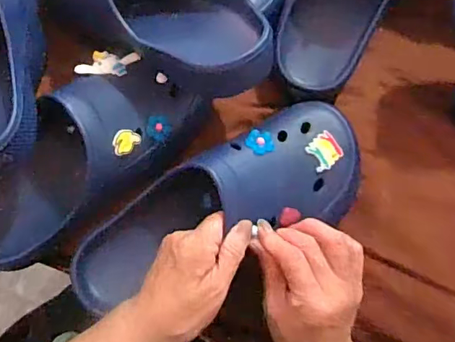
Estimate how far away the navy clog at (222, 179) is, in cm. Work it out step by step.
Edges: (70, 264), (358, 152)
Actual size: about 27.5 cm
Size in pixels = sqrt((358 - 70)^2 + (264 - 152)^2) = 309 px
Focal length: about 490 px
Distance = focal length * actual size / size in pixels = 490 * 27.5 / 309 = 43.6 cm
